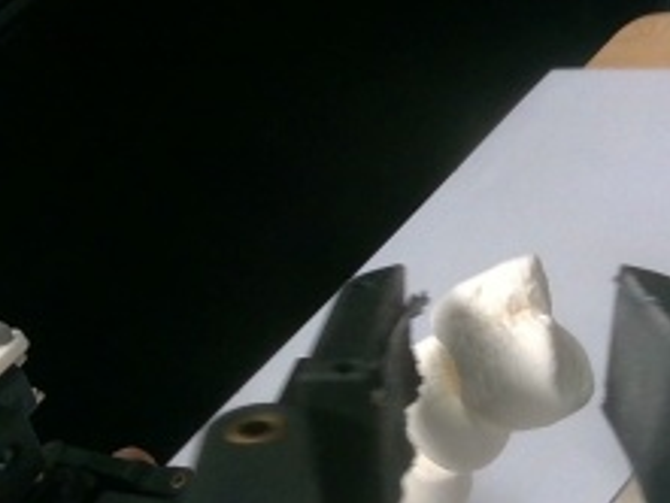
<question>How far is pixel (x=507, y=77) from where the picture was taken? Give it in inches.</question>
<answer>Approx. 42.9 inches</answer>
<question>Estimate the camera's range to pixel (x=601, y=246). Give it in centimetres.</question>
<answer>Approx. 35.5 centimetres</answer>
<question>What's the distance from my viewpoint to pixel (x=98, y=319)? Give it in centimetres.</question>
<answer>Approx. 96.9 centimetres</answer>
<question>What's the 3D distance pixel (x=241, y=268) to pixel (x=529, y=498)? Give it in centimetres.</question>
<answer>Approx. 76.7 centimetres</answer>
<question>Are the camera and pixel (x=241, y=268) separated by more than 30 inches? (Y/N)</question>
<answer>Y</answer>
